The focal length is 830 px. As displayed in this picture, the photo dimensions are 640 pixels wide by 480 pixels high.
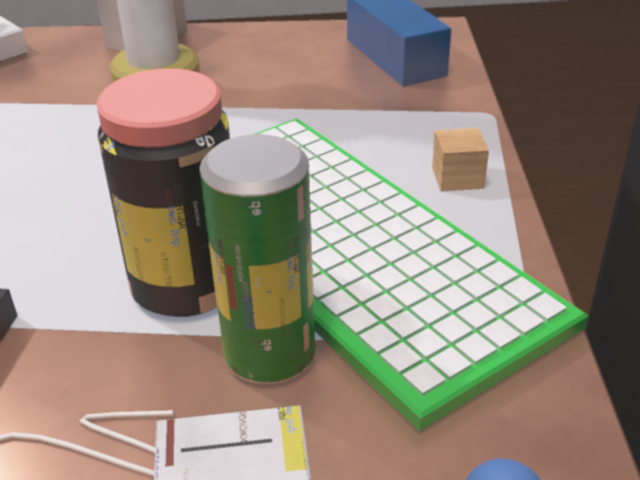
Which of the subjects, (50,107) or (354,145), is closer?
(354,145)

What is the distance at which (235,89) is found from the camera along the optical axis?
2.474 feet

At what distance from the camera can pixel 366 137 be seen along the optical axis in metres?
0.68

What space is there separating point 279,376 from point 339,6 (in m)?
2.94

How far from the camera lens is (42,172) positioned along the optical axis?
647mm

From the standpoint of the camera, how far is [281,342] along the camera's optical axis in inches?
17.39

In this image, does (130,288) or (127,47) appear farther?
(127,47)

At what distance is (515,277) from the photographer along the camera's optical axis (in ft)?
1.67

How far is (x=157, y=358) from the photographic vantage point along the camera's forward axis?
482 millimetres

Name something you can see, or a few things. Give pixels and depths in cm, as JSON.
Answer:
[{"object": "jar", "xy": [162, 184], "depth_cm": 44.4}, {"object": "keyboard", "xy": [416, 290], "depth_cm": 49.9}]

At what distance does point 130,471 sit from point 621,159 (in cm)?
216.5

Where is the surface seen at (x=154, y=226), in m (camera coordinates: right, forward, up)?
(-0.092, 0.461, 0.008)

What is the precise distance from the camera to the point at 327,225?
557 mm

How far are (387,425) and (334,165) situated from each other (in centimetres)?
23.5

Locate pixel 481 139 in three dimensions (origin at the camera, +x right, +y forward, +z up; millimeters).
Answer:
(118, 608, 74)

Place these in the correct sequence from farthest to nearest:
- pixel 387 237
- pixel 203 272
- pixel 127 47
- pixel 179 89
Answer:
pixel 127 47 > pixel 387 237 > pixel 203 272 > pixel 179 89

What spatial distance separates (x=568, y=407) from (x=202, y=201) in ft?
0.75

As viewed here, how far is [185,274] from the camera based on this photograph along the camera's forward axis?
48.2 cm
